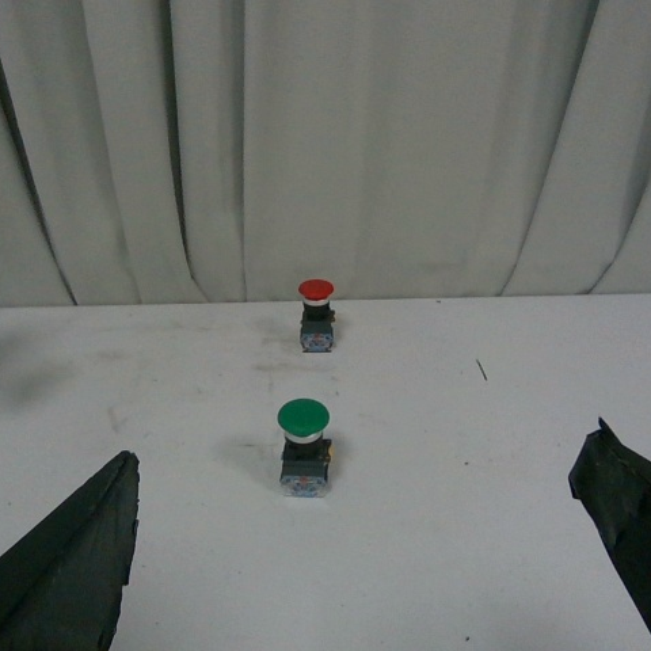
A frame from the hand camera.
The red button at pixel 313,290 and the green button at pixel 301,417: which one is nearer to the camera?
Looks like the green button.

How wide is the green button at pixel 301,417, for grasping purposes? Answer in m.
I'd estimate 0.04m.

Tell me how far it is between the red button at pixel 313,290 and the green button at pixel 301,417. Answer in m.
~0.21m

